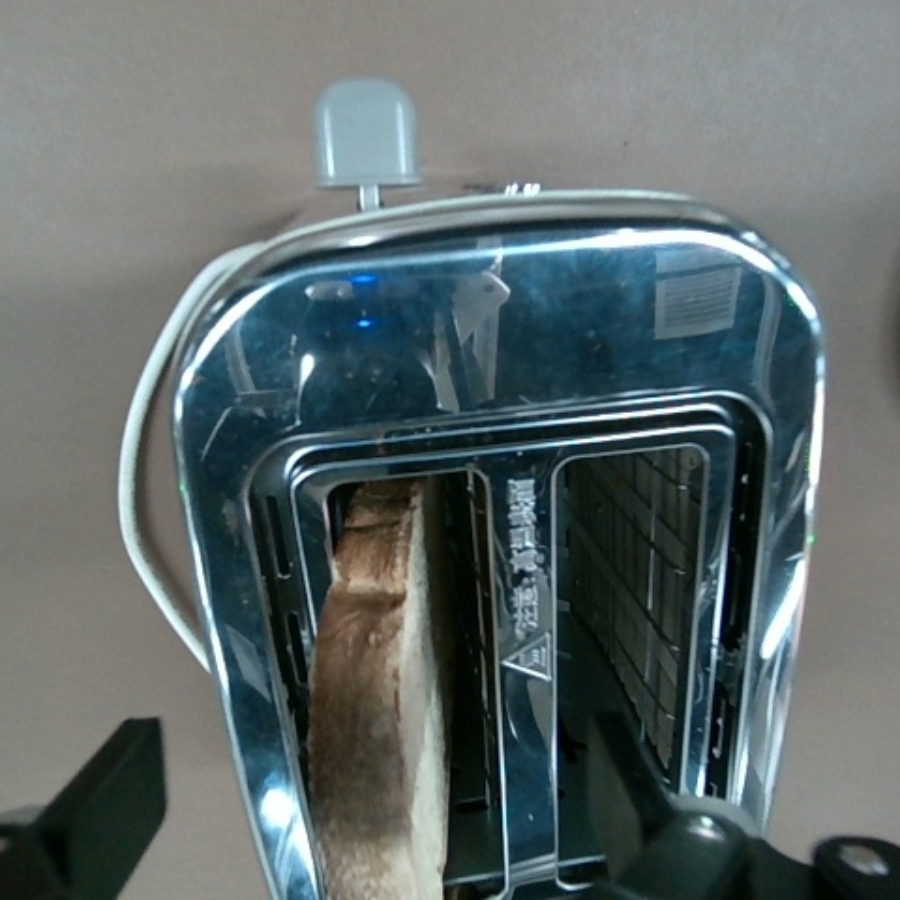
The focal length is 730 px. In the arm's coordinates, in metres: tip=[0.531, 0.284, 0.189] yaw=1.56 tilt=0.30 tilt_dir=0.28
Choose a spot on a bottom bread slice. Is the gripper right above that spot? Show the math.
Bottom bread slice: pixel (379, 670)
Going straight down, the gripper lands at: (380, 732)
Gap right in the picture ≈ 0.000 m
Gap up in the picture ≈ 0.028 m
Picture right, in the arm's axes = (cos(yaw), sin(yaw)) = (cos(1.56), sin(1.56)) = (0.011, 1.000)
Picture up, in the arm's axes = (-sin(yaw), cos(yaw)) = (-1.000, 0.011)
Move = gap right × picture right + gap up × picture up = 0.000 × (0.011, 1.000) + 0.028 × (-1.000, 0.011) = (-0.028, 0.000) m
Target = tip + move = (0.531, 0.284) + (-0.028, 0.000) = (0.503, 0.284) m
Length of the move = √((-0.028)² + 0.000²) = 0.028 m
Lined up (within 0.02 m)? 0.028 ≥ 0.02, so no
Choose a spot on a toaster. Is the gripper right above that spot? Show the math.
Toaster: pixel (597, 360)
Going straight down, the gripper lands at: (380, 732)
Gap right in the picture ≈ 0.049 m
Gap up in the picture ≈ 0.081 m
Picture right, in the arm's axes = (cos(yaw), sin(yaw)) = (cos(1.56), sin(1.56)) = (0.011, 1.000)
Picture up, in the arm's axes = (-sin(yaw), cos(yaw)) = (-1.000, 0.011)
Move = gap right × picture right + gap up × picture up = 0.049 × (0.011, 1.000) + 0.081 × (-1.000, 0.011) = (-0.080, 0.050) m
Target = tip + move = (0.531, 0.284) + (-0.080, 0.050) = (0.451, 0.334) m
Length of the move = √((-0.080)² + 0.050²) = 0.094 m
Lined up (within 0.02 m)? 0.094 ≥ 0.02, so no
